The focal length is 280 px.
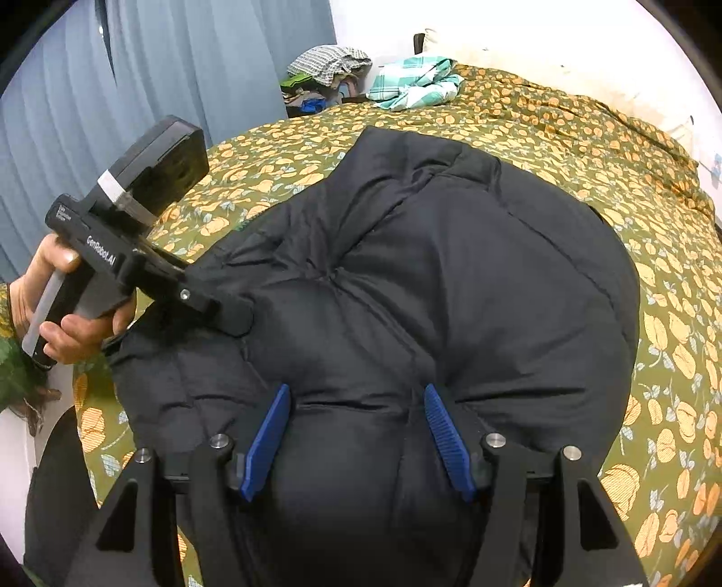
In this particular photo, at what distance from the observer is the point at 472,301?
0.410 ft

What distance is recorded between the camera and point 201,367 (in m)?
0.13

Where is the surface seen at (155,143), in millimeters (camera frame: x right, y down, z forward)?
(-122, -100, 112)

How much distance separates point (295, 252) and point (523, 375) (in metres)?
0.15

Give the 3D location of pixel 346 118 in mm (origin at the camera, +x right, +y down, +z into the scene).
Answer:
(-37, -709, 856)

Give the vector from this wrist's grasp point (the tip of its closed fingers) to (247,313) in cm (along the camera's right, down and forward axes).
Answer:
(-6.0, -3.4, 1.3)

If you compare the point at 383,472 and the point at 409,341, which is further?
the point at 409,341

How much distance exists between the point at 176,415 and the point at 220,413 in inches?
1.10

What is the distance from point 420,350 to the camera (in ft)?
0.42

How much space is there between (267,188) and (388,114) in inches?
28.22

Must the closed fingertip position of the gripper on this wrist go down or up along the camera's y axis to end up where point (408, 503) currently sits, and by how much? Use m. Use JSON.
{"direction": "down", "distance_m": 0.037}

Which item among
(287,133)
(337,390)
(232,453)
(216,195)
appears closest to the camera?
(232,453)

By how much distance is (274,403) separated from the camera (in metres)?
0.10

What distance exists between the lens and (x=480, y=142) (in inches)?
22.07

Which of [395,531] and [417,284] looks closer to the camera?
[395,531]

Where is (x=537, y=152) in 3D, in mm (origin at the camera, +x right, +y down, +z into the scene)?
(492, -424, 547)

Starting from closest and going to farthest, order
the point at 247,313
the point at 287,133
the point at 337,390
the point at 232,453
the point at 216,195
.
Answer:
the point at 232,453 → the point at 337,390 → the point at 247,313 → the point at 216,195 → the point at 287,133

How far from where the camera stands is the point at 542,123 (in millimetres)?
712

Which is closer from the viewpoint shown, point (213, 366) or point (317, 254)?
point (213, 366)

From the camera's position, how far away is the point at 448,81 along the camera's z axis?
0.95 metres

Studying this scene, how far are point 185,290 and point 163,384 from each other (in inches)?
2.22

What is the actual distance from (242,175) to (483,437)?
0.63 meters

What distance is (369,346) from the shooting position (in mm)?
132

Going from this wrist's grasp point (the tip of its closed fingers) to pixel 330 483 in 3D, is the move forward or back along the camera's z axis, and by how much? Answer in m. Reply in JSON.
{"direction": "back", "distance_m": 0.041}

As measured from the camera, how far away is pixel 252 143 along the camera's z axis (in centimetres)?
74.9

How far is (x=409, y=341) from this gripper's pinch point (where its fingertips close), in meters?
0.03

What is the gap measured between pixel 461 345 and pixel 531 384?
38 millimetres
